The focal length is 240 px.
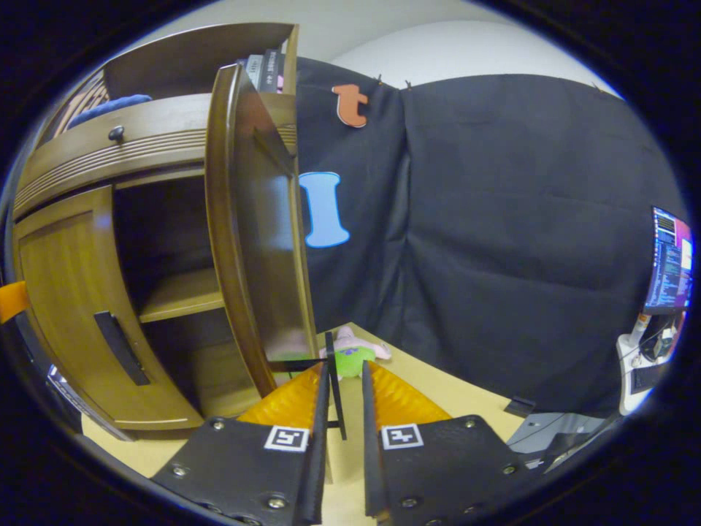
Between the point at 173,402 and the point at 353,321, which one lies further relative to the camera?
the point at 353,321

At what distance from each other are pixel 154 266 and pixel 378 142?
0.986 meters

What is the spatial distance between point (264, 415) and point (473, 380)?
117.7 centimetres

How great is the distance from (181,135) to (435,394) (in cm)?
76.2

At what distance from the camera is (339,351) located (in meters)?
0.583

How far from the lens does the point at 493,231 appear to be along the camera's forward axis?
28.98 inches

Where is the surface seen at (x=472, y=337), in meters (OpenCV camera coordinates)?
(0.534, 0.365, 0.869)

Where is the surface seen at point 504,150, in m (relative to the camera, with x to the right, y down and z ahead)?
(0.582, -0.483, 0.634)

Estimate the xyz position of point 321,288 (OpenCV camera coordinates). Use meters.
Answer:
(-0.105, 0.105, 0.844)

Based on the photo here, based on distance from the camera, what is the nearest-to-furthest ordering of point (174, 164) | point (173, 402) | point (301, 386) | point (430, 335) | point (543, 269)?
point (301, 386), point (174, 164), point (173, 402), point (543, 269), point (430, 335)

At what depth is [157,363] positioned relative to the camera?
0.238 metres

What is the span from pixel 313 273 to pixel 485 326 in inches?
28.85

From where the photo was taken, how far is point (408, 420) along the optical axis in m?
0.074

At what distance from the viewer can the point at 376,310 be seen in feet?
3.315

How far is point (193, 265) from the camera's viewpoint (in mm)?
521

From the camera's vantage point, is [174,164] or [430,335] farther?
[430,335]

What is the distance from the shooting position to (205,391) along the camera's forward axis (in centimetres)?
39.9

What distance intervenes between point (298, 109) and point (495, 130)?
761 mm

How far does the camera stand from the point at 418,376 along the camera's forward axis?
0.540 meters

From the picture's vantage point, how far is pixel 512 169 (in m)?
0.631

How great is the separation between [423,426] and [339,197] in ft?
2.762

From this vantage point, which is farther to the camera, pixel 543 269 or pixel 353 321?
pixel 353 321

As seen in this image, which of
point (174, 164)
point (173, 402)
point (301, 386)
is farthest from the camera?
point (173, 402)
